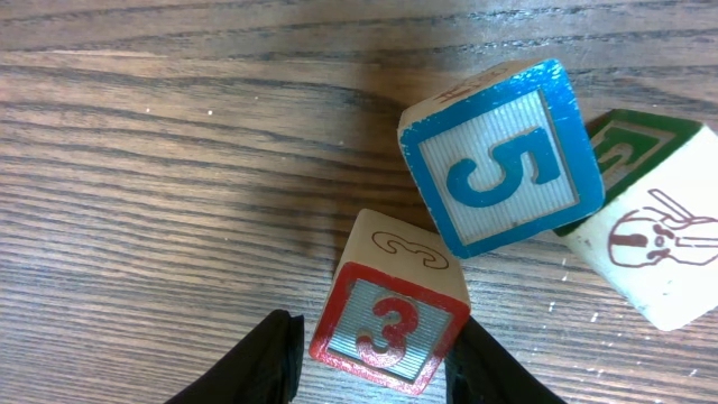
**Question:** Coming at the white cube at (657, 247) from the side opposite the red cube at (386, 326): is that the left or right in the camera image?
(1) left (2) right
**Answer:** 2

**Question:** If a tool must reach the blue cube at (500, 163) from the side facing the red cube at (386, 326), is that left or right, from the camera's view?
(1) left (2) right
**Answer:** 1

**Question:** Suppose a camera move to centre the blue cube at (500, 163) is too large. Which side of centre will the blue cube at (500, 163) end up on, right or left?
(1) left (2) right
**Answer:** 1

